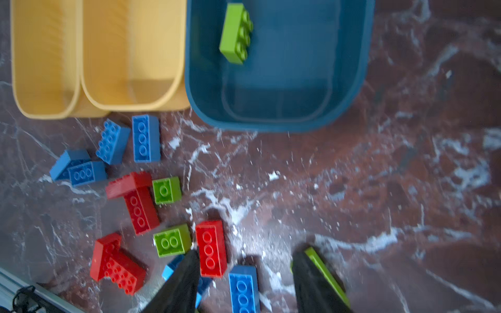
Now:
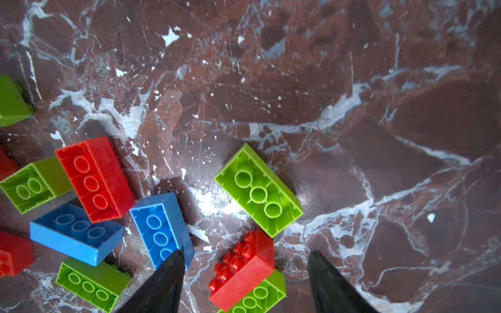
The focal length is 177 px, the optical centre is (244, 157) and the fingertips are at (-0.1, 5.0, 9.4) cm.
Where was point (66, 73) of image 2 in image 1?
[207, 180]
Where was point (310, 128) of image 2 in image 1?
[359, 248]
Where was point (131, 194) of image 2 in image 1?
[225, 260]
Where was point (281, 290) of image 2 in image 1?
out of view
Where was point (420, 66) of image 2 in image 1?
[440, 227]
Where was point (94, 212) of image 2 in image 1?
[203, 268]
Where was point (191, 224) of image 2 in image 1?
[261, 293]
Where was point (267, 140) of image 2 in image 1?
[326, 248]
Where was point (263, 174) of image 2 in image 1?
[320, 271]
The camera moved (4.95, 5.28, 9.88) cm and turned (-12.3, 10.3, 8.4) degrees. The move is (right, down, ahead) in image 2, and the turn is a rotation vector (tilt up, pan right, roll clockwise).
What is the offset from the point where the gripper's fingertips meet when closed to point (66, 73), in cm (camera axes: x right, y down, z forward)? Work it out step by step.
In image 1: (207, 180)
Lens distortion: small
Without the rotation = (207, 180) rotated by (12.3, -10.3, -8.4) degrees = (174, 150)
Disparity in x = 174 - 66 = 108 px
Pixels from centre = 174 - 244 = -70 px
Depth = (focal length * move right - pixels from centre * move ahead) / disparity = (177 * 4.95 - (-70) * 9.88) / 108 = (876.15 - (-691.6)) / 108 = 1567.75 / 108 = 14.5 cm
Right of the camera: about -14.6 cm
Down from the camera: about -6.5 cm
Offset = (right, down, depth) - fingertips = (-14.6, -6.5, 14.5) - (-0.1, 5.0, 9.4) = (-14.5, -11.5, 5.1) cm
If I closed now, would that point be between the fingertips? no
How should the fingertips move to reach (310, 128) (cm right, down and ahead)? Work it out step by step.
In image 1: (359, 248)
Lens distortion: small, but non-square pixels can throw off triangulation
Depth: about 13.5 cm
Right of the camera = (x - centre x) * depth / focal length = (310 - 244) * 13.5 / 177 = 5.0 cm
Down from the camera = (y - centre y) * depth / focal length = (128 - 157) * 13.5 / 177 = -2.2 cm
Offset = (right, down, depth) - fingertips = (5.0, -2.2, 13.5) - (-0.1, 5.0, 9.4) = (5.1, -7.2, 4.1) cm
If I closed now, would that point be between the fingertips? no
